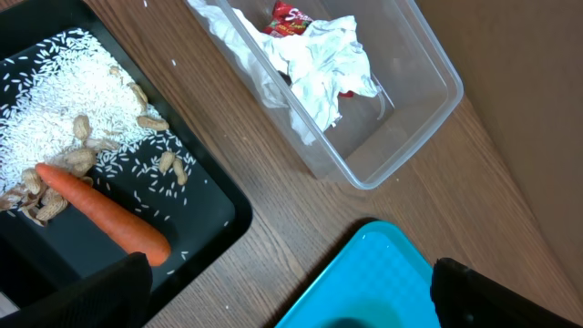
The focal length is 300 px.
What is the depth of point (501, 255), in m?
0.473
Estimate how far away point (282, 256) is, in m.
0.343
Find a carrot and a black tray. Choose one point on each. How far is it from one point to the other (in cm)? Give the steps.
Carrot: pixel (134, 235), depth ≈ 26.4 cm
Black tray: pixel (51, 255), depth ≈ 26.3 cm
Gap in the image plane ≈ 7.7 cm
Depth gap = 26.4 - 26.3 = 0.1 cm
Total distance = sqrt(gap in the image plane^2 + depth gap^2) = sqrt(7.7^2 + 0.1^2) = 7.7 cm
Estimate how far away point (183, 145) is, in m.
0.312
